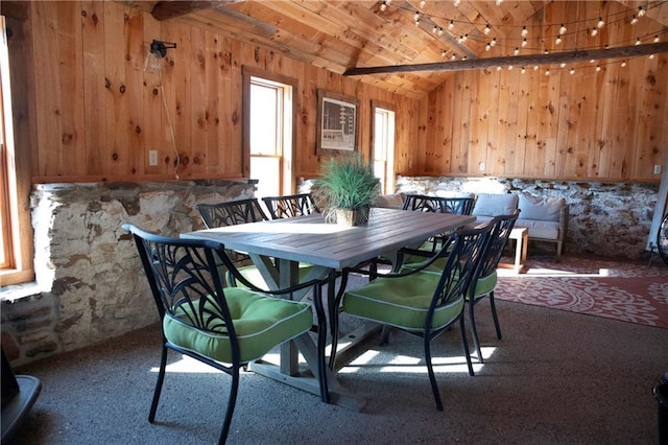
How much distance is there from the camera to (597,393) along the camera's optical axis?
2395 millimetres

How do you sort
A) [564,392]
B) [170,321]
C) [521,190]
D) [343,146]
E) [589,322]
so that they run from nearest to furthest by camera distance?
[170,321] < [564,392] < [589,322] < [343,146] < [521,190]

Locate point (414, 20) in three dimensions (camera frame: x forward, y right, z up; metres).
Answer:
(4.89, 0.87, 2.18)

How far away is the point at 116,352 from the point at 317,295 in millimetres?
1429

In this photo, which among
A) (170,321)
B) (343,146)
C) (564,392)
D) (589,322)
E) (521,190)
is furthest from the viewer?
(521,190)

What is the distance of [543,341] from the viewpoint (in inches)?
121

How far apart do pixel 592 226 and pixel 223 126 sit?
5.16 metres

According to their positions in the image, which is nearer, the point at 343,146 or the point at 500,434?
the point at 500,434

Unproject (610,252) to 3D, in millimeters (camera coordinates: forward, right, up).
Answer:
(6191, 3770, -406)

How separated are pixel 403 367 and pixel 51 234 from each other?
7.18 feet

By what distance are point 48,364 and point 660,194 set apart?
21.1 ft

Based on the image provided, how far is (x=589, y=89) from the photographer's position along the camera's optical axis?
245 inches

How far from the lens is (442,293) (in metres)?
2.23

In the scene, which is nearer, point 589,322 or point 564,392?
point 564,392

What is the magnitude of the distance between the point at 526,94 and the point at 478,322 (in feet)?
14.8

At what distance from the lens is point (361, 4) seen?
4359 millimetres

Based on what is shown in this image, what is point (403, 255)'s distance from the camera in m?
3.26

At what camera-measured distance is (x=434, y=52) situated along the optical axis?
593cm

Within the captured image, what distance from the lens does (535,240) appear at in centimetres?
632

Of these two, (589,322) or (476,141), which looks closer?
(589,322)

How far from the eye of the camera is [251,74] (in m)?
4.13

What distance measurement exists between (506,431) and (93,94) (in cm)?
308

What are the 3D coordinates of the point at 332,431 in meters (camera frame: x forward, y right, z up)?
(2.00, -0.01, -0.93)
